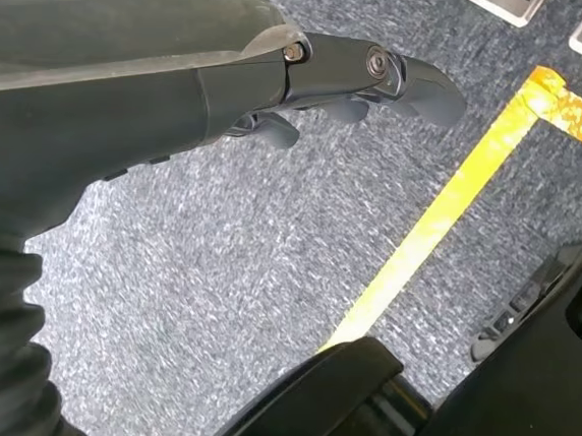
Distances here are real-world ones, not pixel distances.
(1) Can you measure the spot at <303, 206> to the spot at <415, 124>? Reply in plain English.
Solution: Straight-line distance, the spot at <303, 206> to the spot at <415, 124>: 10.2 inches.
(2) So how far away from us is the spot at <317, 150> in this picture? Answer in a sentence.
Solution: The distance from the camera to the spot at <317, 150> is 31.9 inches.
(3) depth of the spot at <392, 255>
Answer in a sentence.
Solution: Measured from the camera, the spot at <392, 255> is 28.7 inches away.
